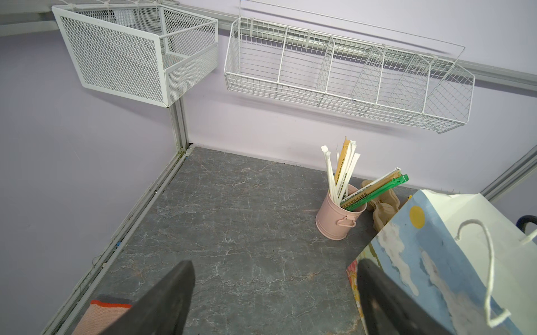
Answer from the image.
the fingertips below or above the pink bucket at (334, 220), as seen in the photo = below
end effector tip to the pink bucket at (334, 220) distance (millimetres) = 409
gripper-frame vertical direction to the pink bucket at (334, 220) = down
